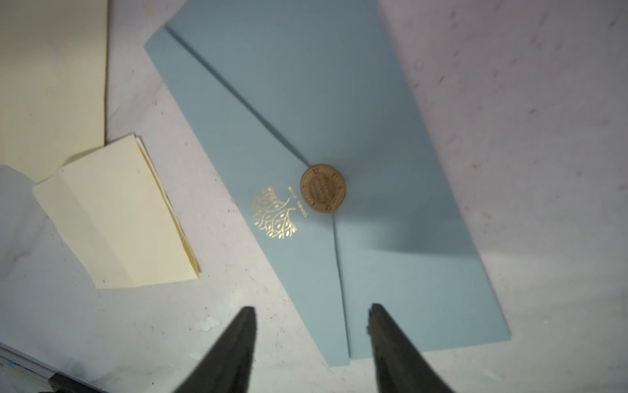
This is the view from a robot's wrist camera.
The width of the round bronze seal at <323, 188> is 2.6 centimeters.
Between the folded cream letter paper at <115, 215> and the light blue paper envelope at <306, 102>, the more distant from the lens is the folded cream letter paper.
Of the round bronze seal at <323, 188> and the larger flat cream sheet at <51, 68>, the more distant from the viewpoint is the larger flat cream sheet.
